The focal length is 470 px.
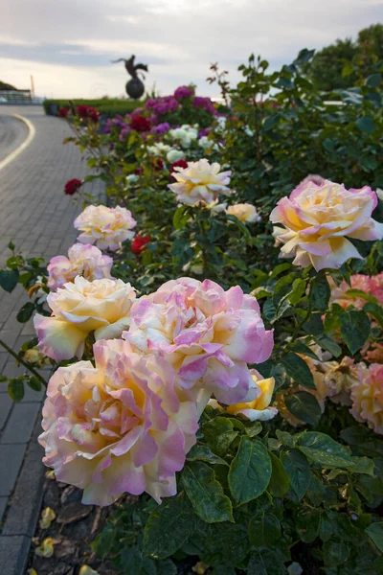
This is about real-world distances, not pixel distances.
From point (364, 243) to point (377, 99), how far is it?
151 centimetres

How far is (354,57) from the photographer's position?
2.99 m

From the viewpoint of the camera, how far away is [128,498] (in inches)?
72.9

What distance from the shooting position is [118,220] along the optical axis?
1.78 metres

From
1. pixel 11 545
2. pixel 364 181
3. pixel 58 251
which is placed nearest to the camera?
pixel 11 545

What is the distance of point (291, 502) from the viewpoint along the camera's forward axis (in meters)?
1.10

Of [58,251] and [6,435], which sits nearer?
[6,435]

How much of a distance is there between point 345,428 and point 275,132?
199cm

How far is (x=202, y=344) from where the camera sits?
0.62m

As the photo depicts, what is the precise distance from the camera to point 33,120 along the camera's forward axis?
62.9ft

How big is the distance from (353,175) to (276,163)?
21.9 inches

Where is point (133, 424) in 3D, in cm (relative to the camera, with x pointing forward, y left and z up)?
(60, 7, -18)

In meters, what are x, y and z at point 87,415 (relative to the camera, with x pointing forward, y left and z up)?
(0.61, 0.14, -0.17)

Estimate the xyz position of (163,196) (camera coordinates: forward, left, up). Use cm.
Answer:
(300, 18, 58)

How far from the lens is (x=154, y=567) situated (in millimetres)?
1343

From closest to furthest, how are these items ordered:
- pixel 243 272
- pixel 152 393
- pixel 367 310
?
1. pixel 152 393
2. pixel 367 310
3. pixel 243 272

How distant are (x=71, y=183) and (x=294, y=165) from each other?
1.41 meters

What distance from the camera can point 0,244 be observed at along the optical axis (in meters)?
5.12

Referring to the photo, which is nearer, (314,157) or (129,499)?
(129,499)

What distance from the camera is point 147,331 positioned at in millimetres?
639

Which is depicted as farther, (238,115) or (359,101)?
(238,115)

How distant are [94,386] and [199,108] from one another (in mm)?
7864

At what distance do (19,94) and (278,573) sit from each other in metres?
40.6
